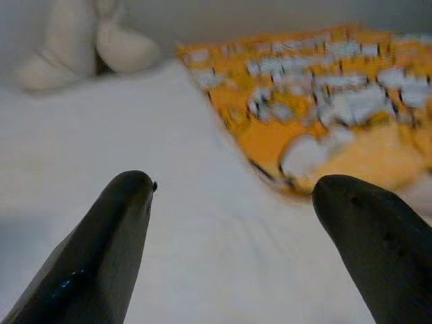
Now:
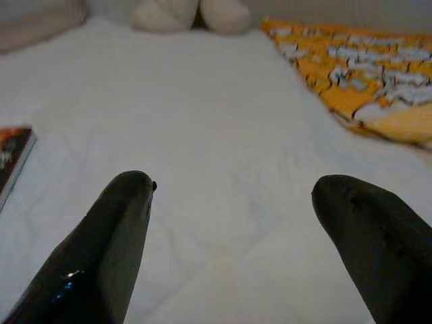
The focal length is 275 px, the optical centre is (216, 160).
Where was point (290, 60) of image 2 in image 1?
[204, 92]
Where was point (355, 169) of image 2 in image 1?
[288, 284]
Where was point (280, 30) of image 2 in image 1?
[195, 54]
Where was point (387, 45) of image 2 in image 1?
[313, 45]
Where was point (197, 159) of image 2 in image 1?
out of view
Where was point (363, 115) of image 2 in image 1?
[292, 164]
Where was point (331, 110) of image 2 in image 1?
[250, 162]
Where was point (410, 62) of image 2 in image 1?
[340, 60]
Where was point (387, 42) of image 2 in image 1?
[313, 42]
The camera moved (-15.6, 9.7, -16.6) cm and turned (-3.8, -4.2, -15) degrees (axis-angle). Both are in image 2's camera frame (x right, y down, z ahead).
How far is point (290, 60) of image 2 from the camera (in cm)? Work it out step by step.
In image 1: (204, 92)
Lens distortion: small
Without the rotation = (204, 92) rotated by (3.8, 4.2, 15) degrees = (245, 74)
Shift in x = 245 - 290 = -45 px
Pixels from centre = 245 - 216 = 29 px
Depth = (focal length * move right - pixels from centre * move ahead) / shift = (275 * (-15.6) - 29 * (-16.6)) / (-45) = (-4290 - (-481.4)) / (-45) = -3808.6 / (-45) = 84.6 cm
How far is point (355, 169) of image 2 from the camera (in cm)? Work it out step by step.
In image 1: (288, 284)
Lens distortion: small
Without the rotation = (288, 284) rotated by (3.8, 4.2, 15) degrees = (275, 281)
Shift in y = 281 - 169 = 112 px
Pixels from centre = 281 - 160 = 121 px
Depth = (focal length * move down - pixels from centre * move ahead) / shift = (275 * 9.7 - 121 * (-16.6)) / 112 = (2667.5 - (-2008.6)) / 112 = 4676.1 / 112 = 41.8 cm
